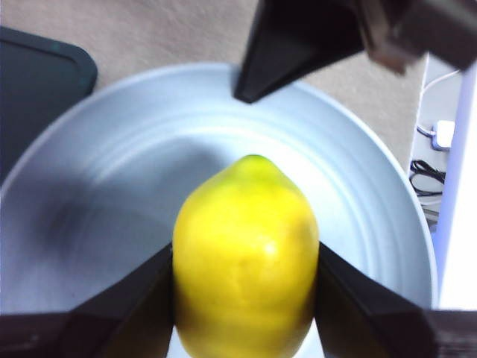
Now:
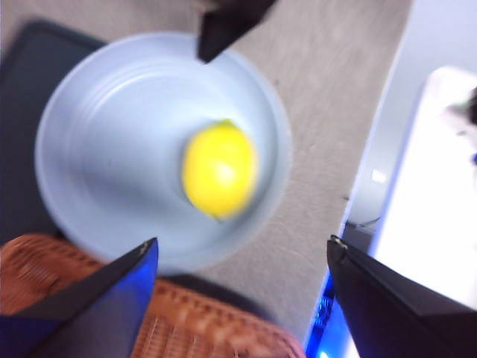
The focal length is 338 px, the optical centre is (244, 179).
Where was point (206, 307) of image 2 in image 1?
out of view
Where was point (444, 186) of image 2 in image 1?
out of view
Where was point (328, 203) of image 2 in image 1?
hidden
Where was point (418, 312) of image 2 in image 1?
on the gripper
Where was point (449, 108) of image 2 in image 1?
out of view
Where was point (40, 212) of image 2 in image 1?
out of view
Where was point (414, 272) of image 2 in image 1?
out of view
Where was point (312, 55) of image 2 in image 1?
hidden
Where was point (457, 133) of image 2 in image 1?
out of view
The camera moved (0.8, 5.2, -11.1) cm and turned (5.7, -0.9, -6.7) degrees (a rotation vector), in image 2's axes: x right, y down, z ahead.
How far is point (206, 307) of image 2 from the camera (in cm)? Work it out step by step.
Same point in image 1: out of view, so can't triangulate
Depth by eye ≈ 30.6 cm
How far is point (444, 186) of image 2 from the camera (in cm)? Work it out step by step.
Same point in image 1: out of view, so can't triangulate
Depth by eye ≈ 39.0 cm
